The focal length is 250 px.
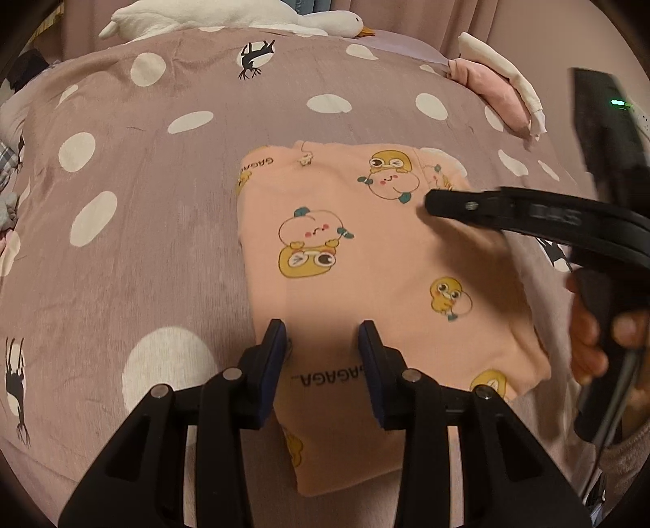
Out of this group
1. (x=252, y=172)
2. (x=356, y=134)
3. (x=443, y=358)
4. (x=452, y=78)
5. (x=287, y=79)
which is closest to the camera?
(x=443, y=358)

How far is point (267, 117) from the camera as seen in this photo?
0.278 metres

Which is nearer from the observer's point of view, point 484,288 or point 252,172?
point 484,288

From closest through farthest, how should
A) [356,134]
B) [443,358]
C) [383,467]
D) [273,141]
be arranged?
[383,467] → [443,358] → [273,141] → [356,134]

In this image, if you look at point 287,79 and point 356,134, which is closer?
point 356,134

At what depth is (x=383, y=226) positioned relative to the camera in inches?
6.07

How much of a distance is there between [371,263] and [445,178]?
10.2cm

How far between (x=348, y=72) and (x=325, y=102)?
0.101 metres

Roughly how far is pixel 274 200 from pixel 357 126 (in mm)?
206

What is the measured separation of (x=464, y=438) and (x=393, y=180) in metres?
0.163

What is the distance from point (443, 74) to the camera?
0.415 m

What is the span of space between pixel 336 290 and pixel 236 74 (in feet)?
1.321

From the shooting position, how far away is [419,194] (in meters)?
0.165

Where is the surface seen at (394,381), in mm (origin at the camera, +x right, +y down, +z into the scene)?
(24, 40, 77)

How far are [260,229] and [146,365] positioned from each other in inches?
4.35

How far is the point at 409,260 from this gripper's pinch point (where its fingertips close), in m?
0.064

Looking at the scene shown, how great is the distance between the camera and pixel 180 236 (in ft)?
0.531

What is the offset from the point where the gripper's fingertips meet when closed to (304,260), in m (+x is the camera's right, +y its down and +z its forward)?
(-0.011, -0.037, 0.007)

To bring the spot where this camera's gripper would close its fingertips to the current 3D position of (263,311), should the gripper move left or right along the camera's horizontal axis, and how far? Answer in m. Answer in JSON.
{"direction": "left", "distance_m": 0.032}

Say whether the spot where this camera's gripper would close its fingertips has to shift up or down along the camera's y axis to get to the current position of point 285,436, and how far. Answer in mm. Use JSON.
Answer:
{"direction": "down", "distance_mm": 45}

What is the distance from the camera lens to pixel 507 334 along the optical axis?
122mm

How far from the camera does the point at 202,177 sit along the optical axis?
0.201m

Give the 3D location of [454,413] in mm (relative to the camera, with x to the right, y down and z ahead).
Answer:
(43, 49, 64)

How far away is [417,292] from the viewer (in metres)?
0.134

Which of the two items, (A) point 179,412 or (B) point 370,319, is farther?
(B) point 370,319

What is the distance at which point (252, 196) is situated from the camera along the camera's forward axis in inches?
6.29

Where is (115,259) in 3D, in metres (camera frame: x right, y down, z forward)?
(-0.164, -0.005, 0.143)
